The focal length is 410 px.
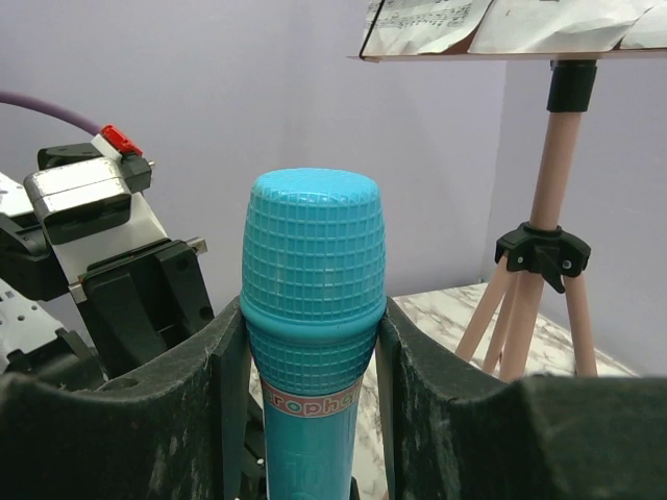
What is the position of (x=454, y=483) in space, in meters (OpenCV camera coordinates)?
(0.018, 0.035, 0.061)

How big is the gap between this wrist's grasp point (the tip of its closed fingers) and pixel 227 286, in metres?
0.658

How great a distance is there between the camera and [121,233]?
236 millimetres

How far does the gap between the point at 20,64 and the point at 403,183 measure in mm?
642

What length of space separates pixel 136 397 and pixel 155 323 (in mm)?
200

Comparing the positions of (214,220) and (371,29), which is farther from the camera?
(214,220)

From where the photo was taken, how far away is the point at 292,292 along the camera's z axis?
0.342ft

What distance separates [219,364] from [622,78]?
74.3 cm

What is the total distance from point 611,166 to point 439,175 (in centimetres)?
30.2

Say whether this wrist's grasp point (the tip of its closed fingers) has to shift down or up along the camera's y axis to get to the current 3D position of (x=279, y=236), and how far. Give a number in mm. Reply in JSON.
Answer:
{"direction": "up", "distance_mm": 23}

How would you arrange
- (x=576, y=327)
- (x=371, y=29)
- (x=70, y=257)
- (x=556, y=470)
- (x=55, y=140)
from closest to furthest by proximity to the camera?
(x=556, y=470)
(x=70, y=257)
(x=576, y=327)
(x=371, y=29)
(x=55, y=140)

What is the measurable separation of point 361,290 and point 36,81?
2.242ft

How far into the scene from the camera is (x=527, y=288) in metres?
0.305

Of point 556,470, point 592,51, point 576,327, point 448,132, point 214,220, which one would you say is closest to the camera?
point 556,470

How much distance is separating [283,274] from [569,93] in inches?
9.62

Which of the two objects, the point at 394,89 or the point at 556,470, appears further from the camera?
the point at 394,89

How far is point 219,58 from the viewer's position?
2.089ft

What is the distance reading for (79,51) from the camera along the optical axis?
0.577m

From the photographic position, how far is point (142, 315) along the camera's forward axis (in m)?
0.232

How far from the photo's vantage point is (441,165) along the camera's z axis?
83.3 centimetres

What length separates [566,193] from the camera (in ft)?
2.359

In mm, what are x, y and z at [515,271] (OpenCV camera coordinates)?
(130, 13, 297)

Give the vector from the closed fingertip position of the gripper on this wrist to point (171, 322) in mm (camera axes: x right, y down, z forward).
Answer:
(-96, 23, 101)

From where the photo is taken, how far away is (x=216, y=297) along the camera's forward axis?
2.542 ft

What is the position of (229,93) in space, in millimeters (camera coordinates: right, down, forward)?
(-173, -259, 660)

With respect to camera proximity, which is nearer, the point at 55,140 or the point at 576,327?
the point at 576,327

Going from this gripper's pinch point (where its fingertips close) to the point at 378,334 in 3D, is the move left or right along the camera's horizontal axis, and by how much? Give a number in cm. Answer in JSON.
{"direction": "right", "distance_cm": 1.9}
